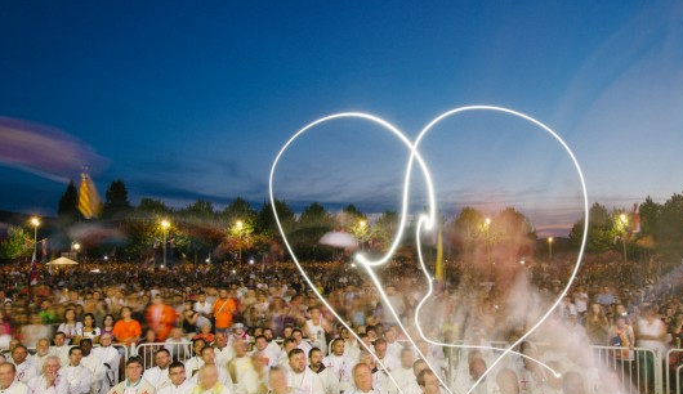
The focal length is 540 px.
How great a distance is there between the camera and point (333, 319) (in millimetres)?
12395

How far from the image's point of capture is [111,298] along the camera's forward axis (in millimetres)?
14625

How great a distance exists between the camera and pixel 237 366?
897cm

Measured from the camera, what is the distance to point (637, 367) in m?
9.52

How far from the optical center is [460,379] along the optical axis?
7.29 meters

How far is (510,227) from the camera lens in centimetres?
5911

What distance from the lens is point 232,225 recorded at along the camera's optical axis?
72092 millimetres

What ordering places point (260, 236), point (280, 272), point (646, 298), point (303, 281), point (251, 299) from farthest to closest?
point (260, 236), point (280, 272), point (303, 281), point (646, 298), point (251, 299)

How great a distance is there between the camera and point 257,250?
3063 inches

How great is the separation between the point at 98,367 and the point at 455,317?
7.67 meters

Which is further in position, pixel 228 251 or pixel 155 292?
pixel 228 251

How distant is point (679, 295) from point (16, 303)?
20.9m

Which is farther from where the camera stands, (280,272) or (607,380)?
(280,272)

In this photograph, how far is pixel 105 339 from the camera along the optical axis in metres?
9.53

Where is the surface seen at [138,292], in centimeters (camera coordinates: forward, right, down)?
(1740, -644, 309)

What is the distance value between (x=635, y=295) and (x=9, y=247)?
8493 centimetres

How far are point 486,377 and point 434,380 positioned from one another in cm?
127

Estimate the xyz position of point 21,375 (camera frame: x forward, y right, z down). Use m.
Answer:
(8.42, -4.91, 2.76)

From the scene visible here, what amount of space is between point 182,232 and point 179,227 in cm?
112

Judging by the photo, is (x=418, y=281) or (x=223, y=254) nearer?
(x=418, y=281)

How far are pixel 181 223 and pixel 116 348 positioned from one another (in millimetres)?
71050

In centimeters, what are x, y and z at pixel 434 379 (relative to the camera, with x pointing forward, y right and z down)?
(629, 112, 218)

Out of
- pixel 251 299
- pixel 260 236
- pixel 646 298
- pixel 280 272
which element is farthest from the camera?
pixel 260 236
